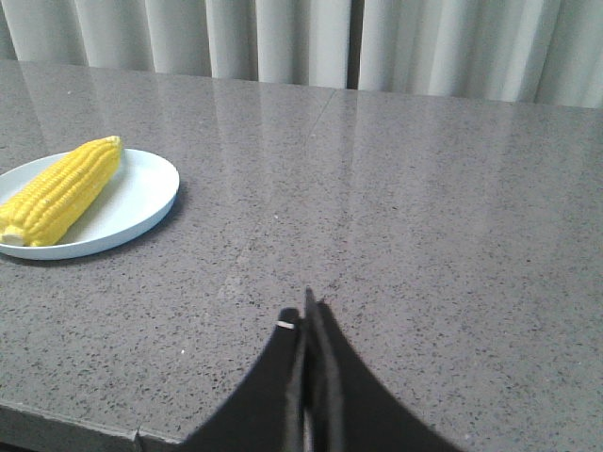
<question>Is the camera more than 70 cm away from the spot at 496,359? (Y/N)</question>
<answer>N</answer>
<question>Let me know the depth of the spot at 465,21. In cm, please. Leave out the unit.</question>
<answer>68.8</answer>
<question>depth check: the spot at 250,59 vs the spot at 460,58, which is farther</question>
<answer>spot at 250,59</answer>
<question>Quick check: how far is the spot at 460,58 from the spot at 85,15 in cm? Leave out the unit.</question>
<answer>63.9</answer>
